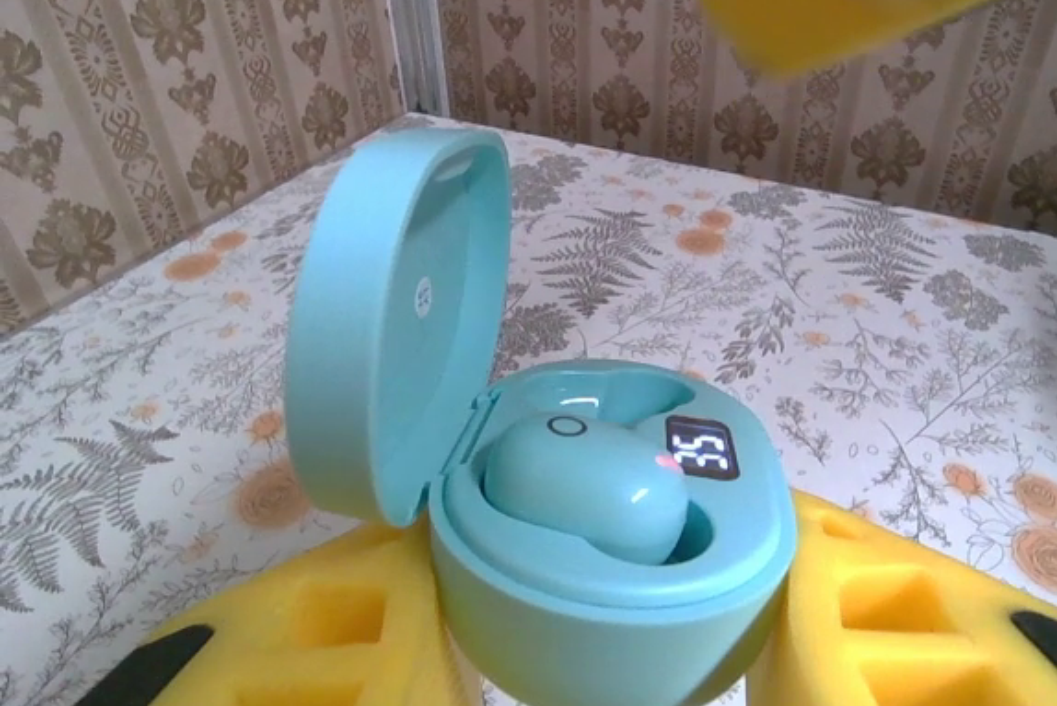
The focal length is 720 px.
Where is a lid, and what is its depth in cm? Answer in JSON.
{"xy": [365, 435], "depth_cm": 5.8}
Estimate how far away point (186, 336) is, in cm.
49.6
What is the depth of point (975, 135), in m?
0.649
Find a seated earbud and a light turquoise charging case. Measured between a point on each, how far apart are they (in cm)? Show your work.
Seated earbud: pixel (575, 476), depth ≈ 6.8 cm
Light turquoise charging case: pixel (582, 633), depth ≈ 6.0 cm
Offset in the image plane ≈ 1.1 cm
Depth offset = 6.8 - 6.0 = 0.8 cm
Distance = √(offset in the image plane² + depth offset²) = √(1.1² + 0.8²) = 1.4 cm
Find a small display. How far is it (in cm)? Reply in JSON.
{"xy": [702, 448], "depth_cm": 8.6}
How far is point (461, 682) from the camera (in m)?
0.071
